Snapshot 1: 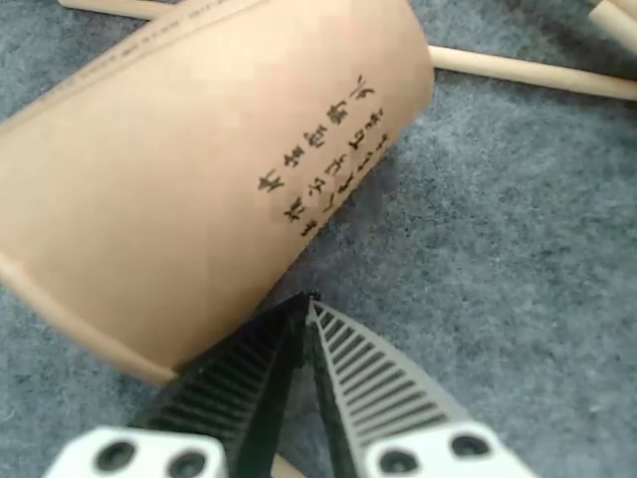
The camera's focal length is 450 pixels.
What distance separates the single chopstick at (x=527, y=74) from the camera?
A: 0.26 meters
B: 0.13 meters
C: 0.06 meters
B
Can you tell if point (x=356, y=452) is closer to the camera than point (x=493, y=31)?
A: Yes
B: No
A
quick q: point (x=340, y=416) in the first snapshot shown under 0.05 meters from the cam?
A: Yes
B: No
B
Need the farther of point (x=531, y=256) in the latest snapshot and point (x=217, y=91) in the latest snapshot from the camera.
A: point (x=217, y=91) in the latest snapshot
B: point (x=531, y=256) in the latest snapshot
B
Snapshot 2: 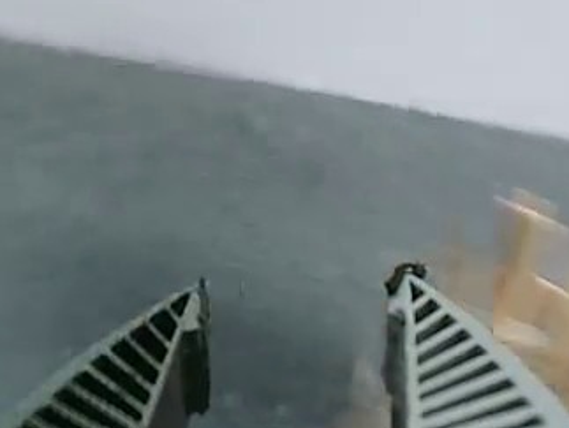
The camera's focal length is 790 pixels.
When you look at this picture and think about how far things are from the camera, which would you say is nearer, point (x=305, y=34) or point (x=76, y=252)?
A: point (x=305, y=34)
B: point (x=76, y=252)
B
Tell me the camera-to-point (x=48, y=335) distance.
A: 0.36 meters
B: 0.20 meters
A
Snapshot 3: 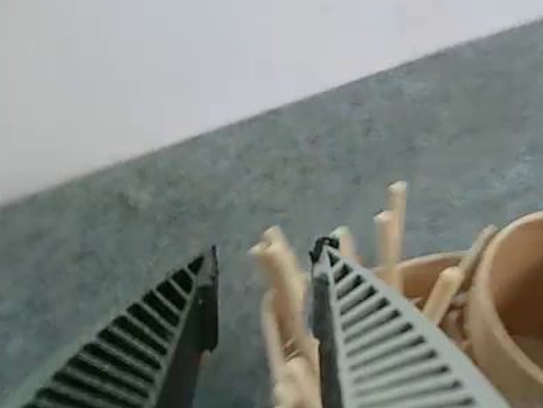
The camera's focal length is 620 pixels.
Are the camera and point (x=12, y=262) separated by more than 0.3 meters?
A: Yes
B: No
A
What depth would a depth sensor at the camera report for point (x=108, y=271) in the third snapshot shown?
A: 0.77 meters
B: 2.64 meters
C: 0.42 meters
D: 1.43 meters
C
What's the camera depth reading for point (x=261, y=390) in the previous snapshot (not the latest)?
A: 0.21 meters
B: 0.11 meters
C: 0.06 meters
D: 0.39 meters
D
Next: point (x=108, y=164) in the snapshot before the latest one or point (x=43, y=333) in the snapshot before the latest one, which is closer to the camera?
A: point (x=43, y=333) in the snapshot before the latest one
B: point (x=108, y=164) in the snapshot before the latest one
A
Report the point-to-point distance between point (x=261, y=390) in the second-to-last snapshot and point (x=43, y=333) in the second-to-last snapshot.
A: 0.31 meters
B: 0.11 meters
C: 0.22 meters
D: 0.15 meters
B
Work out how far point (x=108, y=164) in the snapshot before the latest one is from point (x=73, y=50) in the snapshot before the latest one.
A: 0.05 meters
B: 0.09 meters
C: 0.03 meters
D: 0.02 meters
B
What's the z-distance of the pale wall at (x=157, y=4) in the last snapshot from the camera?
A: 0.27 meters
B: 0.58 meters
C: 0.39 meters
C
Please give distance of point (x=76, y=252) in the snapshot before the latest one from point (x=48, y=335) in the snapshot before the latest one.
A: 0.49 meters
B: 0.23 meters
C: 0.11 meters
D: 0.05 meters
D
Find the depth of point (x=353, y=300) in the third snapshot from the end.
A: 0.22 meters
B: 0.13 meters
B
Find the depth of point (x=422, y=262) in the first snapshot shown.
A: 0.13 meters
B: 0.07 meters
A
